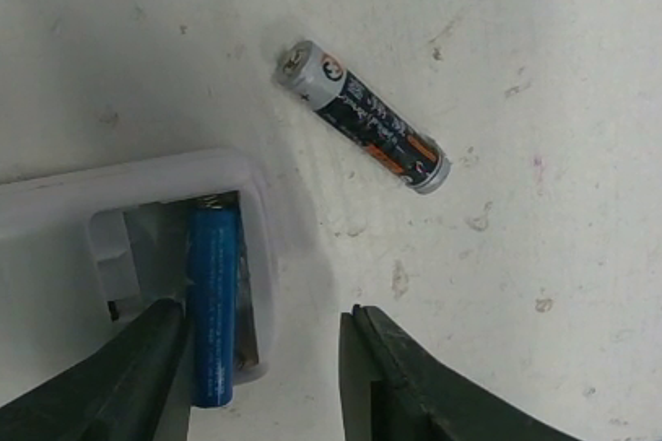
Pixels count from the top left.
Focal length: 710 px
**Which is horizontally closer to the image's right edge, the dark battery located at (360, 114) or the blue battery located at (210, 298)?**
the dark battery

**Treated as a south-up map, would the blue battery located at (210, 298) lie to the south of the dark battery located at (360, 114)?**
no

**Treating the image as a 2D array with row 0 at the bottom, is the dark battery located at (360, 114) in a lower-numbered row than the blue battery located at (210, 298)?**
no

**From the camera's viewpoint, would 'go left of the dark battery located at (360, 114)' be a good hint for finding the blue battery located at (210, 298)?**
yes

